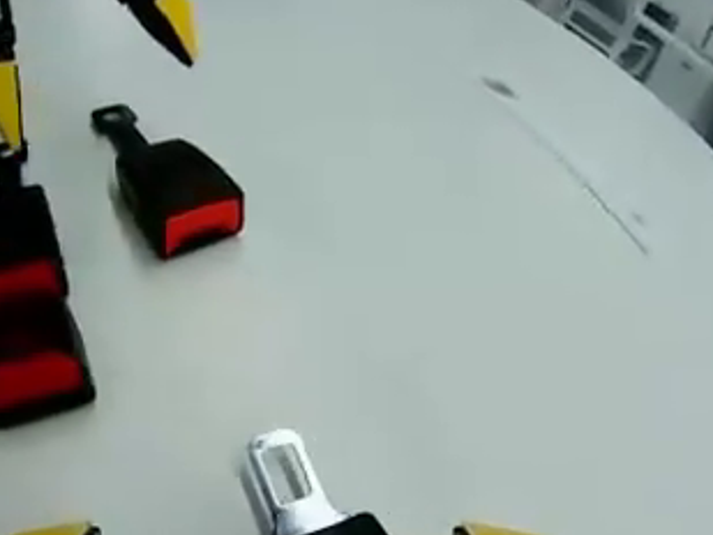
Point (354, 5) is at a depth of 58 centimeters.
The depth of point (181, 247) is 25 centimeters.
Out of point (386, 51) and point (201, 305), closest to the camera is point (201, 305).
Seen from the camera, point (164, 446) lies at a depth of 18 centimeters.
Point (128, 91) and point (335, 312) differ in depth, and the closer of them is point (335, 312).
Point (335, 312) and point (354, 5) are 49 centimeters apart.
